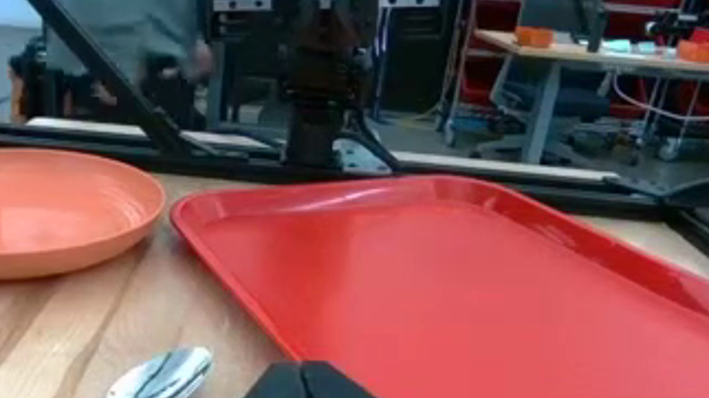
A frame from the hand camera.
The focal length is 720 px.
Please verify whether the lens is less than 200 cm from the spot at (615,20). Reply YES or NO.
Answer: NO
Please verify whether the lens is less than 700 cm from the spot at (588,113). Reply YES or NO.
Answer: YES
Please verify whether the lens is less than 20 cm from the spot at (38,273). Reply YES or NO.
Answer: NO
